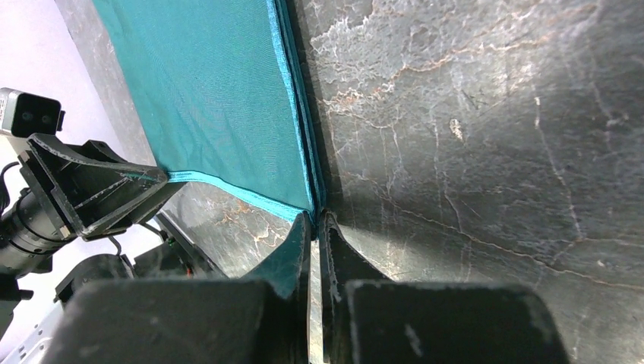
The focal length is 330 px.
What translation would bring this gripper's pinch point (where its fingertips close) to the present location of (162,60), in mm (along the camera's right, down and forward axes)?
(-110, -103, 80)

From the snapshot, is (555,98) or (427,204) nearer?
(555,98)

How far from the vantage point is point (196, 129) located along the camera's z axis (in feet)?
0.766

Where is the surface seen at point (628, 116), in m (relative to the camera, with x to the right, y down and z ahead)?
(0.058, -0.013, 0.061)

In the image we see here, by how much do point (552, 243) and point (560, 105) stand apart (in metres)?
0.035

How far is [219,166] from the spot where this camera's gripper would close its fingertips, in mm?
108

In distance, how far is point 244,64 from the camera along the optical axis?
0.499ft

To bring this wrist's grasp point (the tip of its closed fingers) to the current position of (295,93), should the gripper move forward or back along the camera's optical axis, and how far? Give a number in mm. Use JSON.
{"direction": "back", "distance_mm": 22}

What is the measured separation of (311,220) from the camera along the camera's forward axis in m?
0.146

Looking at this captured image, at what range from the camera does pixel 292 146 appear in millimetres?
149

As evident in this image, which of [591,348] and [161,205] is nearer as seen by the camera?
[591,348]

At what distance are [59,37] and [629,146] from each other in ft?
2.383

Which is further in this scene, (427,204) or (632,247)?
(427,204)

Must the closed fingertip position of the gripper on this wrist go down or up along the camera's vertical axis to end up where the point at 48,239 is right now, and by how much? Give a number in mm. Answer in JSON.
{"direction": "down", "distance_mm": 36}

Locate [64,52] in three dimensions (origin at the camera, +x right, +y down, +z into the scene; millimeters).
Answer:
(-433, -222, 552)

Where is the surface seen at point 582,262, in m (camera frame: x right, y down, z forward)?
(0.063, 0.019, 0.078)

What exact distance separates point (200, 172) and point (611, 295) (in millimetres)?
248

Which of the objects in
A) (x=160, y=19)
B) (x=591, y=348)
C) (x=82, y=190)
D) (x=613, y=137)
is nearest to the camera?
(x=613, y=137)

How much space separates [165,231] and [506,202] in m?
0.526

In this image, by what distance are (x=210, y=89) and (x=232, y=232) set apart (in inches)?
5.37

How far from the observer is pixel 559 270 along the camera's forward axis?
0.083 m

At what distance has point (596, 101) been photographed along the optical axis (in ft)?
0.210

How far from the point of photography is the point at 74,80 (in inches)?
22.55

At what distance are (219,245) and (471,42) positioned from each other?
0.317 m

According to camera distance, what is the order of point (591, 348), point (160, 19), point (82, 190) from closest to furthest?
point (591, 348) < point (160, 19) < point (82, 190)

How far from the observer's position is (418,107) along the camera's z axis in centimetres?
9.5

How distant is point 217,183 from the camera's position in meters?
0.241
